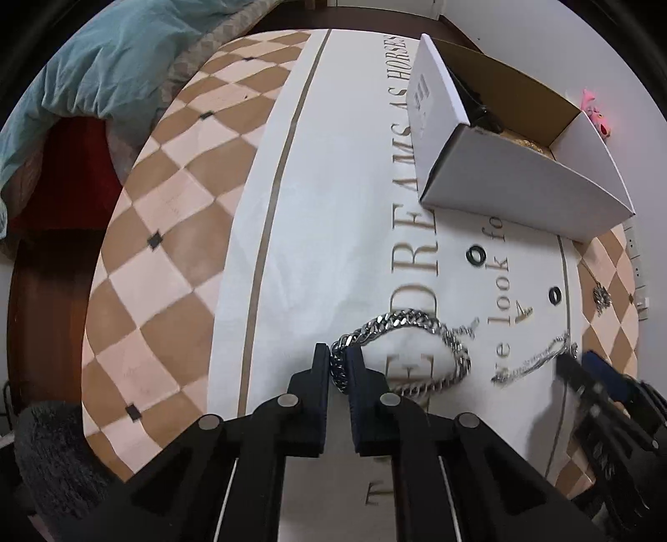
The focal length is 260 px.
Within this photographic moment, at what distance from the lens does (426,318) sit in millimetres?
134

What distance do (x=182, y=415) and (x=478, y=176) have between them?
21.5 cm

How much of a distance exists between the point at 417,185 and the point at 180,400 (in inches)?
7.85

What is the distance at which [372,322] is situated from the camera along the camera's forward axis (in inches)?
5.24

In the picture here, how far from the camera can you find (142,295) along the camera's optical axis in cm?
13.3

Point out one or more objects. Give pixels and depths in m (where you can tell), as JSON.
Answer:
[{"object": "thick silver chain bracelet", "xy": [411, 323]}, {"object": "white printed cloth", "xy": [334, 217], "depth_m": 0.147}]

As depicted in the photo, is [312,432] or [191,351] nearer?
[312,432]

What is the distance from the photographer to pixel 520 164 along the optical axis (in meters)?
0.093

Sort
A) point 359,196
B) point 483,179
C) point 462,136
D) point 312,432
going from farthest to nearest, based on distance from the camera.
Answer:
1. point 359,196
2. point 483,179
3. point 462,136
4. point 312,432

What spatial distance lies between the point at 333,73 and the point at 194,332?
25.2 cm

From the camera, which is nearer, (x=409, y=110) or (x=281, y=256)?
(x=281, y=256)

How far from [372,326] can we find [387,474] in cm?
8.8

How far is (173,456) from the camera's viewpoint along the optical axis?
0.154 ft

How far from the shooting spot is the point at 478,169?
107mm

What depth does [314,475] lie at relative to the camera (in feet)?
0.368

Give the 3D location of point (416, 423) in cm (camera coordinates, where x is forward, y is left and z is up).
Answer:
(6.5, -2.4, -4.1)

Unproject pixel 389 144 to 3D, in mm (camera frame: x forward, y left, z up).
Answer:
(163, -39, 100)

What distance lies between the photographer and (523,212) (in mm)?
135
